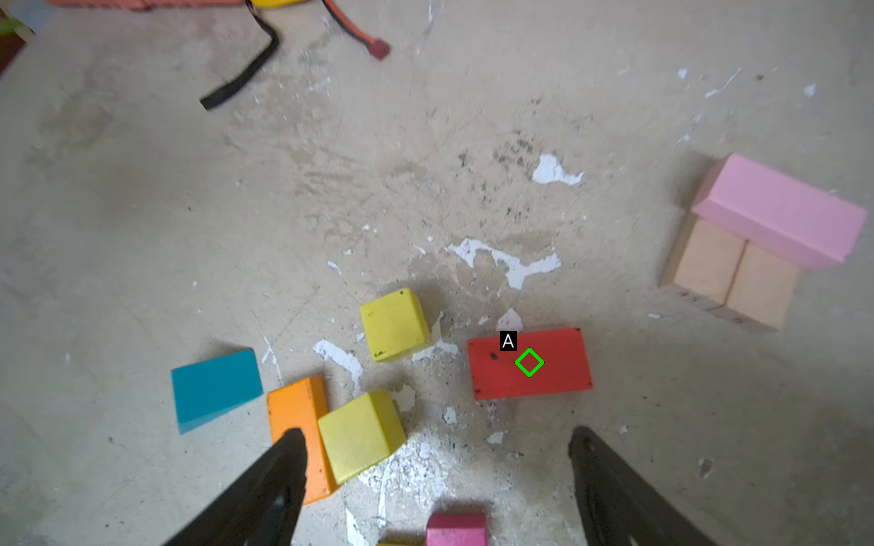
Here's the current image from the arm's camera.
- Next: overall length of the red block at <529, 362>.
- ~6.0 centimetres
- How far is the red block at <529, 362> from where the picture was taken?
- ~16.0 centimetres
